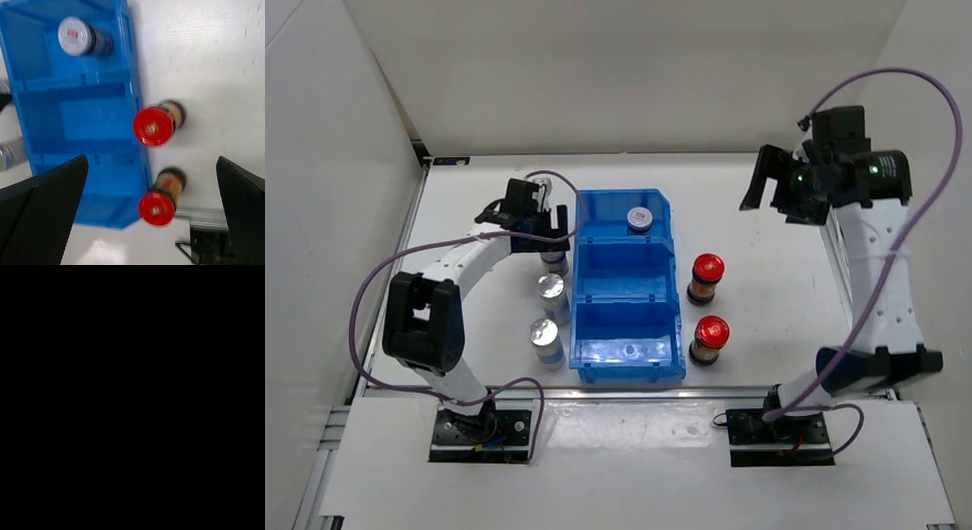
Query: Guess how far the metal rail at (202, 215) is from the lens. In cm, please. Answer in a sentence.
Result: The metal rail at (202, 215) is at a depth of 50.9 centimetres.
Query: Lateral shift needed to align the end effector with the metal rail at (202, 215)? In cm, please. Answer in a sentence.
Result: The arm's lateral step to align the jaws with the metal rail at (202, 215) is 10.4 centimetres to the right.
